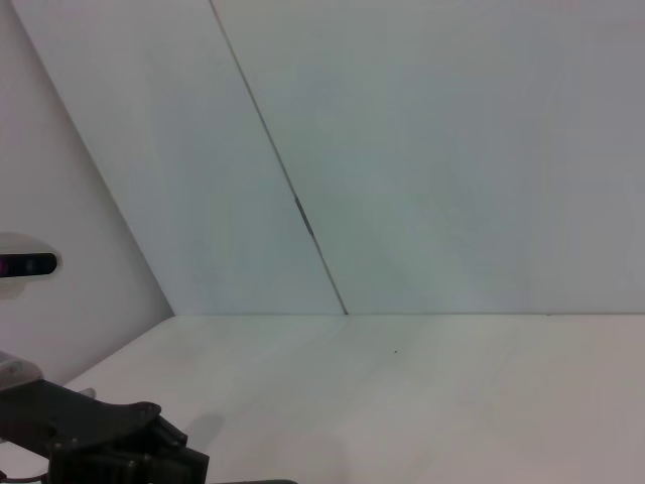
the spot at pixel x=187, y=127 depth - 28.3 inches.
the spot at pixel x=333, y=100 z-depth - 22.3 inches.
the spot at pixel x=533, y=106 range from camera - 18.2 inches.
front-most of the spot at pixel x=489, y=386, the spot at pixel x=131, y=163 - The spot at pixel x=489, y=386.
